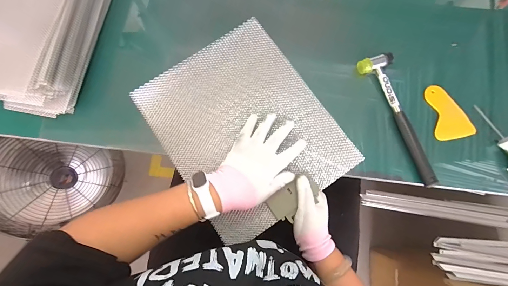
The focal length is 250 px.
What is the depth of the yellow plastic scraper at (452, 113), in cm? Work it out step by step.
Endpoints: (436, 85), (451, 140)
True size ≈ 10.3 cm
Size in pixels = √((451 - 436)² + (140 - 85)²) = 57 px
Depth = focal length · true size / size in pixels = 250 · 10.3 / 57 = 45.2 cm
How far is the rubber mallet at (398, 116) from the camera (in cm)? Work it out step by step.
Endpoints: (378, 54), (425, 186)
True size ≈ 24.6 cm
Size in pixels = √((425 - 378)² + (186 - 54)²) = 140 px
Depth = focal length · true size / size in pixels = 250 · 24.6 / 140 = 43.9 cm
